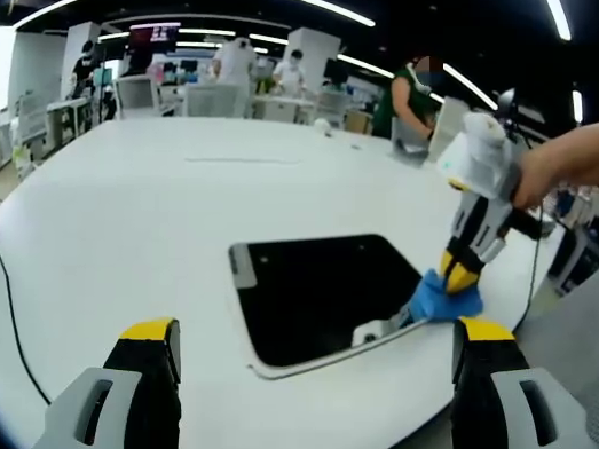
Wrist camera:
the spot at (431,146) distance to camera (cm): 109.7
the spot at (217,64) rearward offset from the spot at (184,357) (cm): 185.7
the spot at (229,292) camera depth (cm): 22.9
